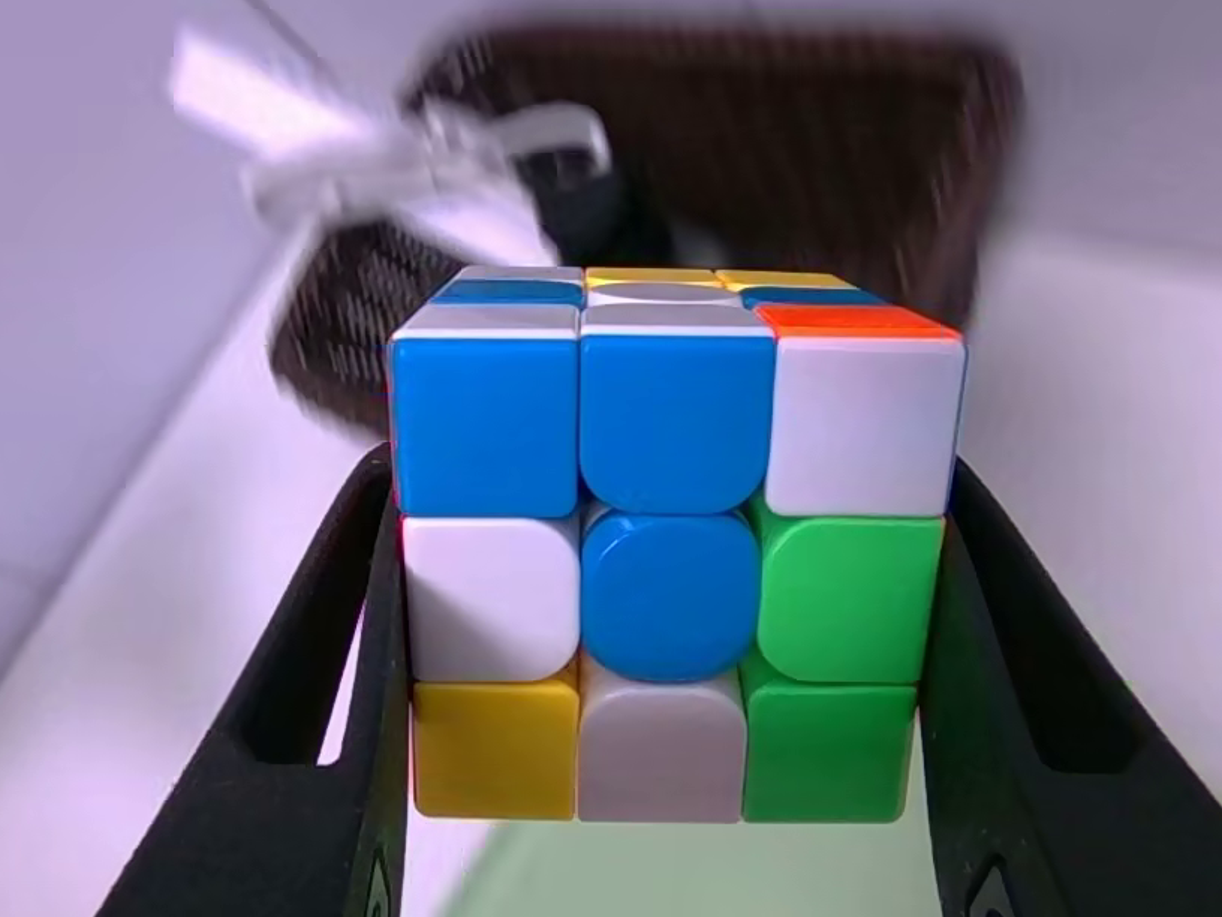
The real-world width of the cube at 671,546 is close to 0.8 inches.
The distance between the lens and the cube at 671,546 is 4.4 inches.
